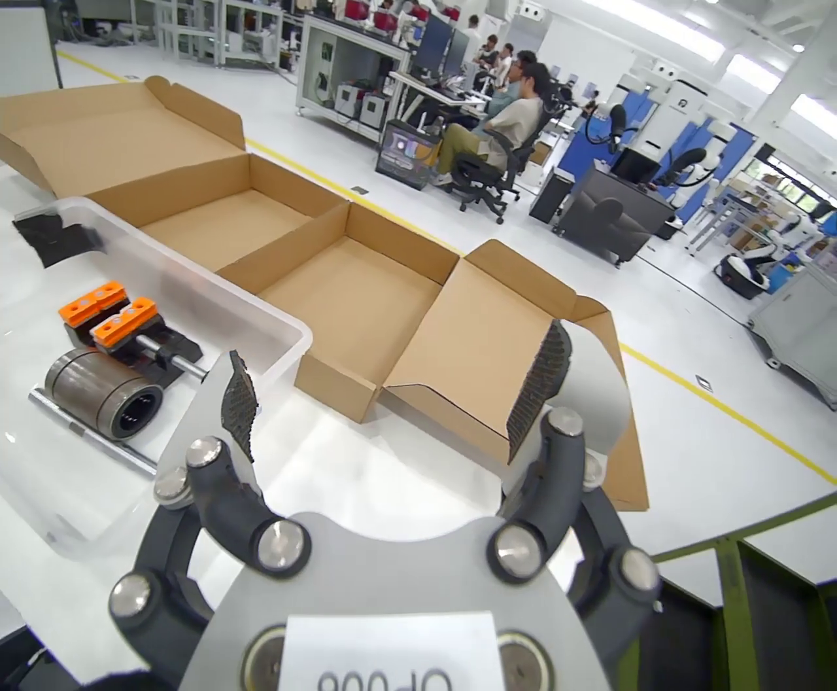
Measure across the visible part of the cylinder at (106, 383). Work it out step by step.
True span ≈ 5.2 cm
Opposite edges: (83, 422), (120, 362)
Span in pixels = √((120 - 83)² + (422 - 362)²) = 70 px
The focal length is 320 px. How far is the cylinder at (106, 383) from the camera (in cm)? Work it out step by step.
Distance from the camera = focal length × true span / span in pixels = 320 × 5.2 / 70 = 23.8 cm
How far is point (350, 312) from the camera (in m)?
0.45
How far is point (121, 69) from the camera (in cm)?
273.7
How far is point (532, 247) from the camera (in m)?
2.79
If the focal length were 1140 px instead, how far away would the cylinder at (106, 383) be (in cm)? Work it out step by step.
Distance from the camera = focal length × true span / span in pixels = 1140 × 5.2 / 70 = 84.7 cm
